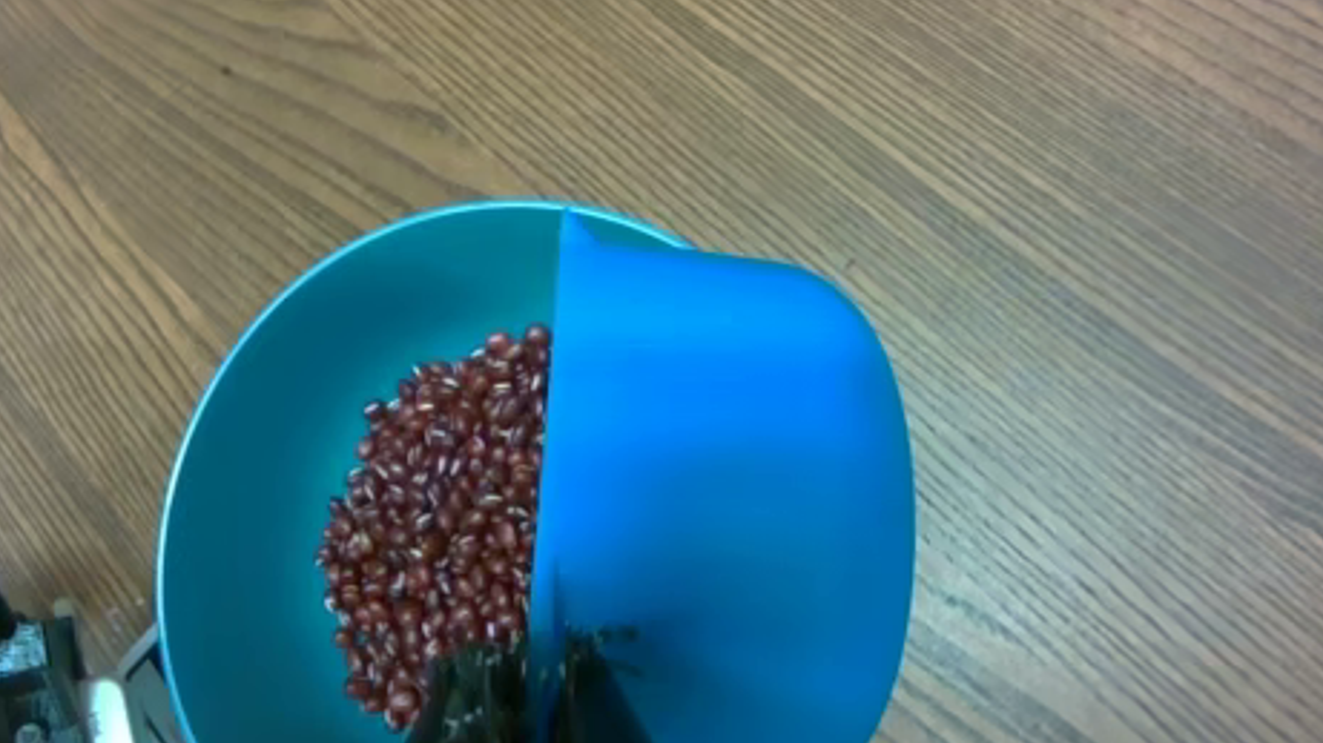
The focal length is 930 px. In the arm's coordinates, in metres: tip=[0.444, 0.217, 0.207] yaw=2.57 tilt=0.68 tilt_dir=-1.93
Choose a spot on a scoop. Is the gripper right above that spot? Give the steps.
Scoop: pixel (718, 514)
Going straight down, the gripper lands at: (662, 612)
Offset right in the picture ~ 0.018 m
Offset up in the picture ~ 0.019 m
Picture right, in the arm's axes = (cos(yaw), sin(yaw)) = (cos(2.57), sin(2.57)) = (-0.841, 0.541)
Picture up, in the arm's axes = (-sin(yaw), cos(yaw)) = (-0.541, -0.841)
Move = offset right * picture right + offset up * picture up = 0.018 * (-0.841, 0.541) + 0.019 * (-0.541, -0.841) = (-0.025, -0.006) m
Target = tip + move = (0.444, 0.217) + (-0.025, -0.006) = (0.419, 0.211) m
Distance to move = sqrt((-0.025)**2 + (-0.006)**2) = 0.026 m
Lined up (within 0.02 m)? 0.026 >= 0.02, so no
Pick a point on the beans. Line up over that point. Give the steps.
Beans: pixel (446, 529)
Going straight down, the gripper lands at: (662, 612)
Offset right in the picture ~ -0.056 m
Offset up in the picture ~ 0.024 m
Picture right, in the arm's axes = (cos(yaw), sin(yaw)) = (cos(2.57), sin(2.57)) = (-0.841, 0.541)
Picture up, in the arm's axes = (-sin(yaw), cos(yaw)) = (-0.541, -0.841)
Move = offset right * picture right + offset up * picture up = -0.056 * (-0.841, 0.541) + 0.024 * (-0.541, -0.841) = (0.034, -0.050) m
Target = tip + move = (0.444, 0.217) + (0.034, -0.050) = (0.478, 0.167) m
Distance to move = sqrt(0.034**2 + (-0.050)**2) = 0.060 m
Lined up before moving (within 0.02 m)? 0.060 >= 0.02, so no
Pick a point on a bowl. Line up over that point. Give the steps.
Bowl: pixel (262, 426)
Going straight down, the gripper lands at: (662, 612)
Offset right in the picture ~ -0.102 m
Offset up in the picture ~ 0.050 m
Picture right, in the arm's axes = (cos(yaw), sin(yaw)) = (cos(2.57), sin(2.57)) = (-0.841, 0.541)
Picture up, in the arm's axes = (-sin(yaw), cos(yaw)) = (-0.541, -0.841)
Move = offset right * picture right + offset up * picture up = -0.102 * (-0.841, 0.541) + 0.050 * (-0.541, -0.841) = (0.059, -0.097) m
Target = tip + move = (0.444, 0.217) + (0.059, -0.097) = (0.503, 0.120) m
Distance to move = sqrt(0.059**2 + (-0.097)**2) = 0.114 m
Lined up before moving (within 0.02 m)? 0.114 >= 0.02, so no
